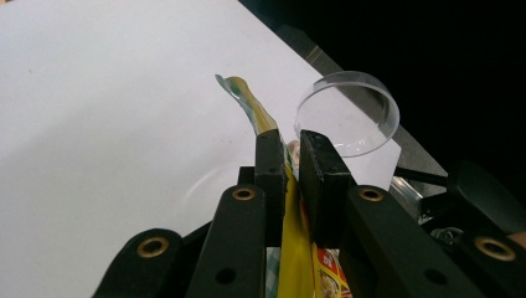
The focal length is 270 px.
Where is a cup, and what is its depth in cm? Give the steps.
Pixel: (347, 108)
Opposite edges: (305, 93), (394, 132)
Apparent size = √((394 − 305)² + (132 − 93)²) = 97 px
Actual size ≈ 7.6 cm
Depth = focal length × actual size / apparent size = 270 × 7.6 / 97 = 21.2 cm
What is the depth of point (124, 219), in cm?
25.0
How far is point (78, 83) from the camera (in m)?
0.278
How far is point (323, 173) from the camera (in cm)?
7.8
